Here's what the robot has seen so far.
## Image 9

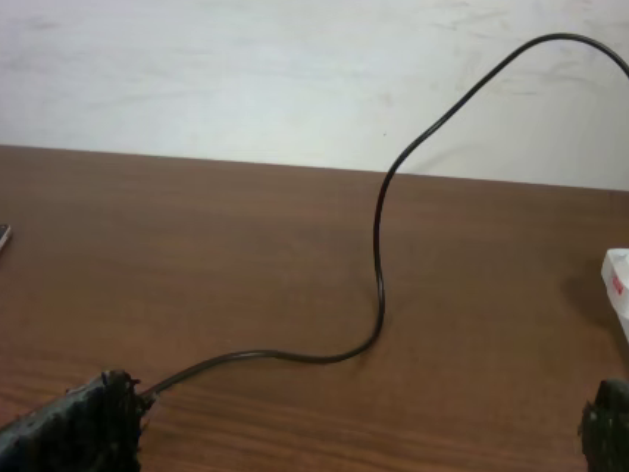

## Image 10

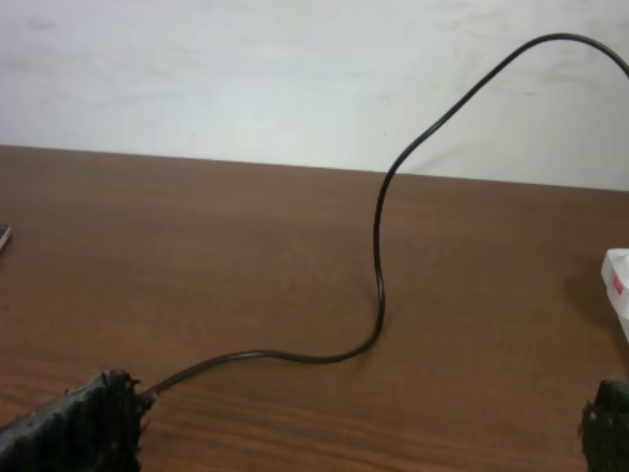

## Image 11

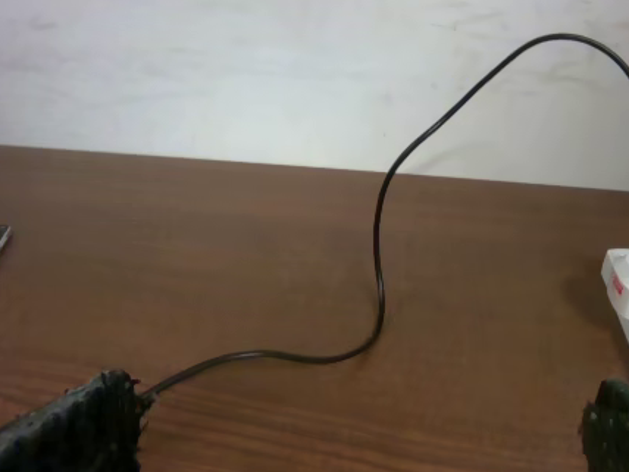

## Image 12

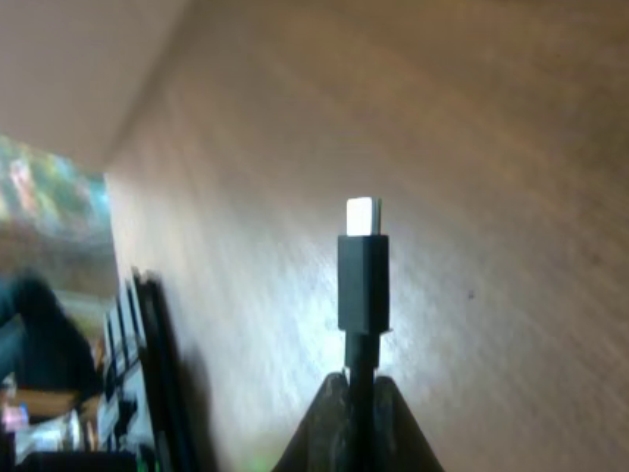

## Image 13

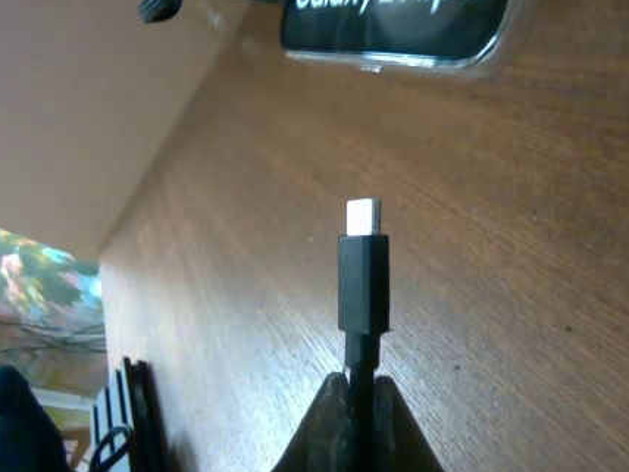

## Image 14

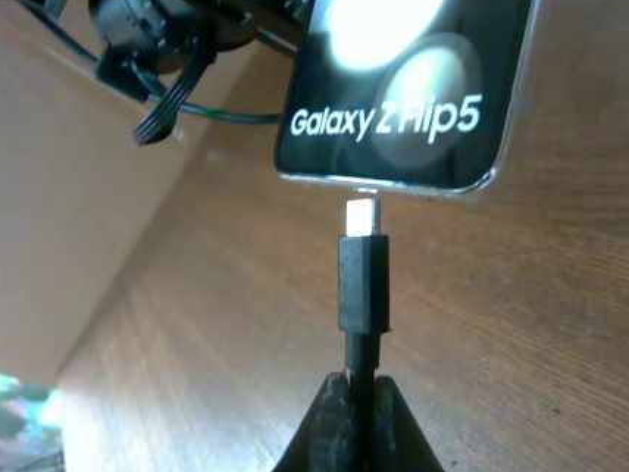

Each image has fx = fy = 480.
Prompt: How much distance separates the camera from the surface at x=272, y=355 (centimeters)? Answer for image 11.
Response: 34.9

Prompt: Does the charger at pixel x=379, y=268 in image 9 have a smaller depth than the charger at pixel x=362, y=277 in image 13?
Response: No

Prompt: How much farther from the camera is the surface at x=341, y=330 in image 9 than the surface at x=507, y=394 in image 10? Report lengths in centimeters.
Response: 6.5

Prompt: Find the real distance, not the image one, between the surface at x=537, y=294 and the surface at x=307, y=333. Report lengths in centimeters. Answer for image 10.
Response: 19.7

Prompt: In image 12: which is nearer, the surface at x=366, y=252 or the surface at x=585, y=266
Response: surface at x=366, y=252

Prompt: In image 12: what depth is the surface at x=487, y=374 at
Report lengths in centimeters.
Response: 17.5

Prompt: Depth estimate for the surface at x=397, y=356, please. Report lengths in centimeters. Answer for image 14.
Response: 25.4

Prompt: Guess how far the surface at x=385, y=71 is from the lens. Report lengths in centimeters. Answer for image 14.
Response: 10.7

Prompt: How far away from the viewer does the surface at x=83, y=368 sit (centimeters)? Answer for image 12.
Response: 126.0

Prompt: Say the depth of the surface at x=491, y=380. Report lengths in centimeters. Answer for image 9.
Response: 31.6

